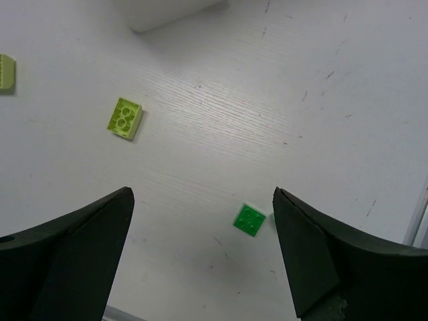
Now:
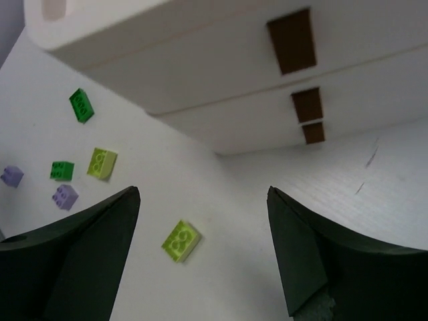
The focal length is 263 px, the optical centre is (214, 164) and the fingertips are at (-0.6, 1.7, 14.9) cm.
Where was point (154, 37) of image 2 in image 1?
out of view
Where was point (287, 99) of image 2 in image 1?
out of view
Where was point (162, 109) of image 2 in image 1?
out of view
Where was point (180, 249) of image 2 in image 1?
[126, 126]
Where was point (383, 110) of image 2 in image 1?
out of view
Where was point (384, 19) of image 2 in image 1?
out of view
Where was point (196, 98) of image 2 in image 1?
out of view
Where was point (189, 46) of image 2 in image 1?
out of view
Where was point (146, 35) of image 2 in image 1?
out of view
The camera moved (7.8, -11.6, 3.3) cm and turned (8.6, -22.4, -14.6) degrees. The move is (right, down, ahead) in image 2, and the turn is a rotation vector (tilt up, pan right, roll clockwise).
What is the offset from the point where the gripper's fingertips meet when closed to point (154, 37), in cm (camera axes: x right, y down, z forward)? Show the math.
Match in image 1: out of view, so can't triangulate
Depth by eye ≈ 13.6 cm
Right of the camera = (x − centre x) × depth / focal length = (154 − 214) × 13.6 / 263 = -3.1 cm
Down from the camera = (y − centre y) × depth / focal length = (37 − 164) × 13.6 / 263 = -6.6 cm
Offset = (right, down, depth) − fingertips = (-3.1, -6.6, 13.6) − (-0.6, 1.7, 14.9) = (-2.5, -8.3, -1.3) cm
If I closed now, would that point be between the fingertips? no
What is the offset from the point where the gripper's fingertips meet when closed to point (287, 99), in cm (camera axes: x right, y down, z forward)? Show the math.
Match in image 1: out of view, so can't triangulate
Depth by eye ≈ 21.2 cm
Right of the camera = (x − centre x) × depth / focal length = (287 − 214) × 21.2 / 263 = 5.9 cm
Down from the camera = (y − centre y) × depth / focal length = (99 − 164) × 21.2 / 263 = -5.2 cm
Offset = (right, down, depth) − fingertips = (5.9, -5.2, 21.2) − (-0.6, 1.7, 14.9) = (6.5, -6.9, 6.3) cm
If I closed now, would that point be between the fingertips? no
